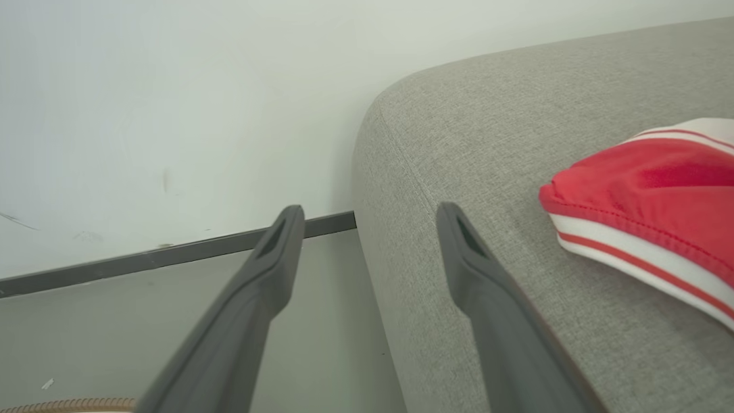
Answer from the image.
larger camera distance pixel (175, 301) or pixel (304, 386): pixel (175, 301)
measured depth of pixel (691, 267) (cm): 12.2
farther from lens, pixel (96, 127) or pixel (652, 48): pixel (96, 127)
